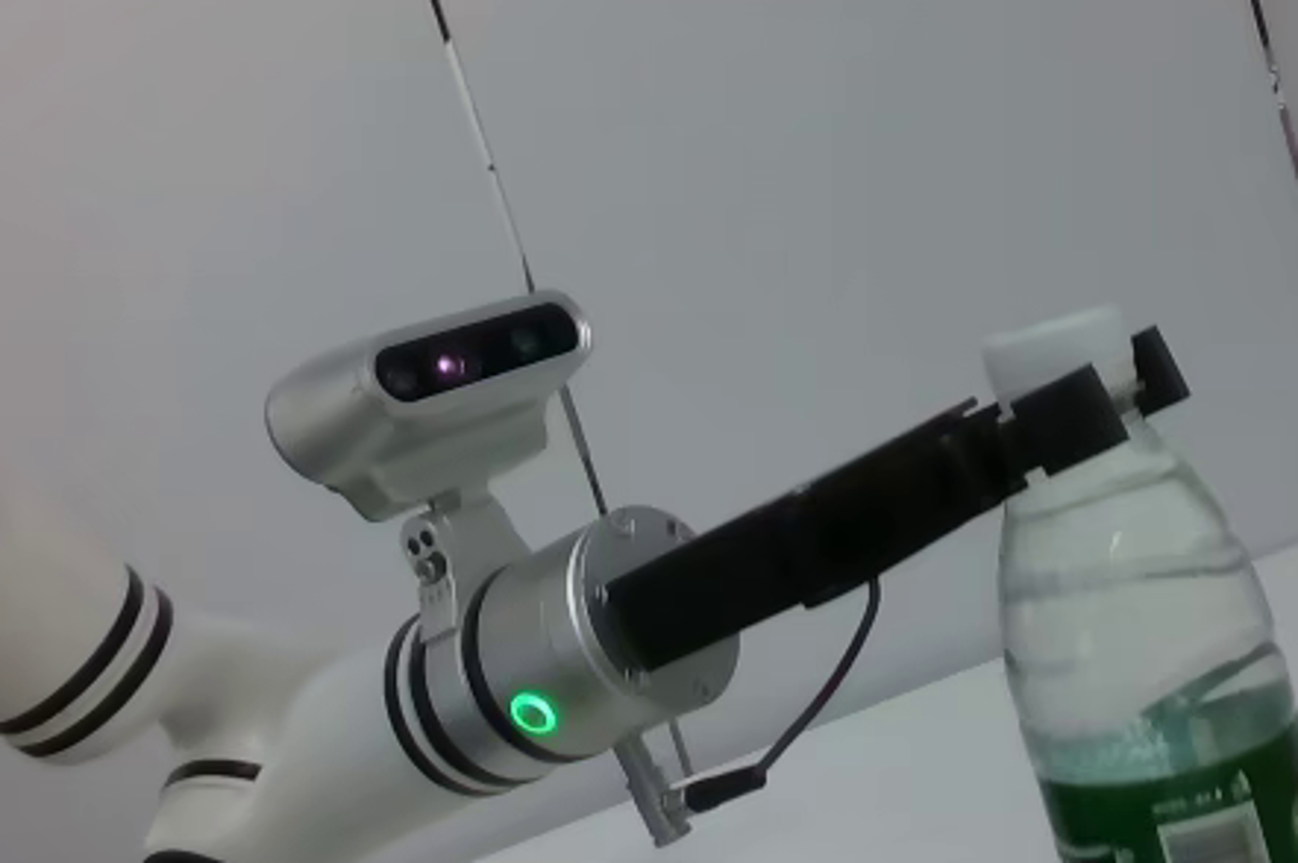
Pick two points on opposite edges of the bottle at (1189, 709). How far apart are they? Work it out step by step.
Real size ≈ 6.0 cm
Edges: (1029, 751), (1291, 683)
Size in pixels = √((1291 − 1029)² + (751 − 683)²) = 271 px
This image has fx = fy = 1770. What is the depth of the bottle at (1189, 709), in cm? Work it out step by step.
Distance = focal length × real size / size in pixels = 1770 × 6.0 / 271 = 39.2 cm
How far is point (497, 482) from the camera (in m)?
0.858
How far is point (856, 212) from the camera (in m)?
0.887
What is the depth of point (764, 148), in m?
0.873
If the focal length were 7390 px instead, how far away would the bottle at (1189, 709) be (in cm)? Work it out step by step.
Distance = focal length × real size / size in pixels = 7390 × 6.0 / 271 = 163.6 cm
